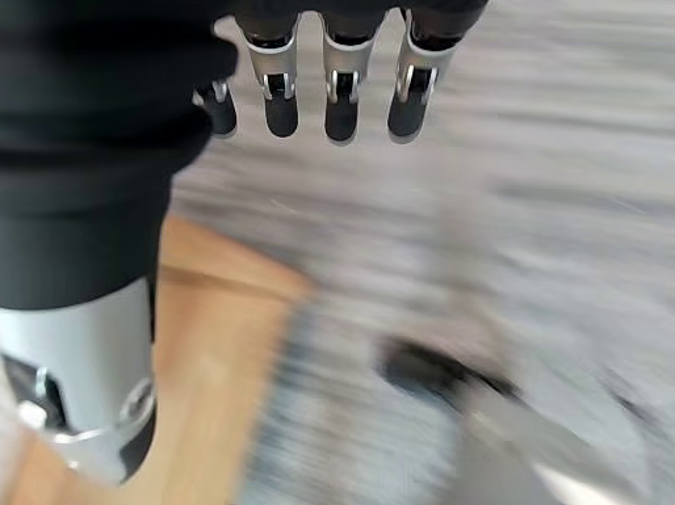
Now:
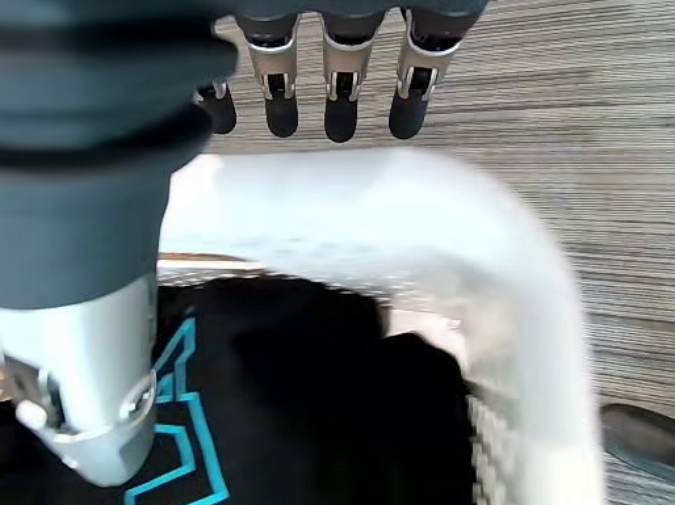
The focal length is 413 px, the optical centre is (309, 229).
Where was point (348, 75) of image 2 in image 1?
on the gripper
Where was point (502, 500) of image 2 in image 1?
out of view
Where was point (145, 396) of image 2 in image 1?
on the gripper
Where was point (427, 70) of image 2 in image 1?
on the gripper
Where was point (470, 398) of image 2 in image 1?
out of view
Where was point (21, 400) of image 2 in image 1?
on the gripper
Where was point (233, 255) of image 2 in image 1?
out of view
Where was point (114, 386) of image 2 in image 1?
on the gripper
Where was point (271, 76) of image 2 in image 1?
on the gripper
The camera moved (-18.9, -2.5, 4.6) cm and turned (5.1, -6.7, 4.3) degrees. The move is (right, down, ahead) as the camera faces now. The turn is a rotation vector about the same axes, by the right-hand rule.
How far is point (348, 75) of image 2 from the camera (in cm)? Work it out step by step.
In image 1: it moves with the camera, so can't triangulate
Depth by eye ≈ 13.9 cm
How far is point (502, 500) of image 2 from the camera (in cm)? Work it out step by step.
In image 1: out of view, so can't triangulate
Depth by eye ≈ 11.7 cm
